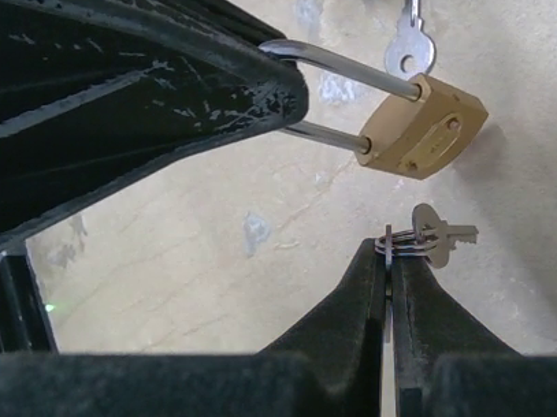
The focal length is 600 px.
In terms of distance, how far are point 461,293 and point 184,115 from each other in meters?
0.103

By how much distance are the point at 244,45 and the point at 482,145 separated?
90 millimetres

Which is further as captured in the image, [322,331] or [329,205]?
[329,205]

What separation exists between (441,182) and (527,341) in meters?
0.055

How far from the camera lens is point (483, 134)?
0.173m

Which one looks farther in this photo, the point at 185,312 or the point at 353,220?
the point at 185,312

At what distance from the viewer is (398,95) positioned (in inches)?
5.81

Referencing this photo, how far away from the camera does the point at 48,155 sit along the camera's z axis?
0.393 feet

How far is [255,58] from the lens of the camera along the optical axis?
11.7 centimetres

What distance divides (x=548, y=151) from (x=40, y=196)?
12.6 centimetres

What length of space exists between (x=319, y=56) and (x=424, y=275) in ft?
0.173

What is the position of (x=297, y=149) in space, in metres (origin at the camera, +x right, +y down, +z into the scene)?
(0.008, -0.023, 0.234)

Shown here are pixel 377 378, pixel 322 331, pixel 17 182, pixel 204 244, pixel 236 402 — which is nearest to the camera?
pixel 236 402

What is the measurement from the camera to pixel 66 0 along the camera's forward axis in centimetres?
9.2

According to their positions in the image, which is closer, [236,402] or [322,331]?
[236,402]

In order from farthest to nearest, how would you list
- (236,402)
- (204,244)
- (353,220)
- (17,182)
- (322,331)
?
(204,244) > (353,220) > (17,182) > (322,331) > (236,402)

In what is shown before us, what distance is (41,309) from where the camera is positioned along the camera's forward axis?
0.400 m

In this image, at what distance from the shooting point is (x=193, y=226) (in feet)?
0.930

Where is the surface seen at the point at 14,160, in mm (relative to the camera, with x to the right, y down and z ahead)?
(-47, -9, 118)

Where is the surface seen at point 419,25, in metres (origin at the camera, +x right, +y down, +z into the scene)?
(0.047, -0.061, 0.191)

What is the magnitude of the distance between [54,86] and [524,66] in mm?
124

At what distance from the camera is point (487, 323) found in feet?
0.560

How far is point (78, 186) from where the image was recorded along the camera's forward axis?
0.123 metres
